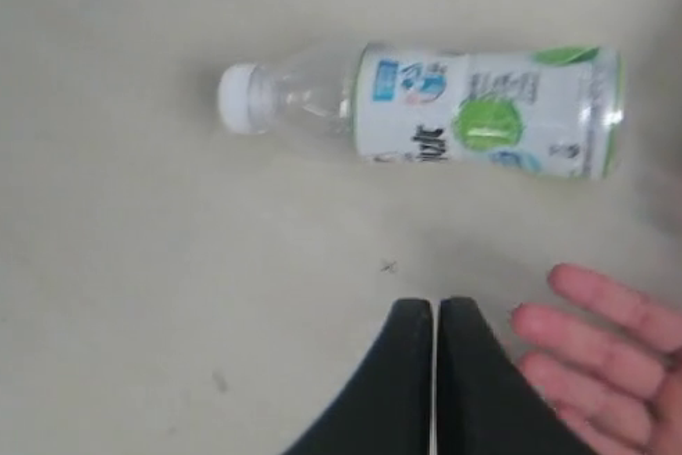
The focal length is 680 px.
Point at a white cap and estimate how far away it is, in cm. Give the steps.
Position in the image: (234, 81)
Edge pixels: (234, 66), (243, 133)
Apparent span = sqrt((243 - 234)^2 + (133 - 66)^2) = 68 px
Real span ≈ 4.0 cm
Depth = focal length * real span / apparent span = 680 * 4.0 / 68 = 40.0 cm
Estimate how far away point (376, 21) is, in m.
0.469
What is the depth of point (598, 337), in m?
0.289
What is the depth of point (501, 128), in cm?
35.7
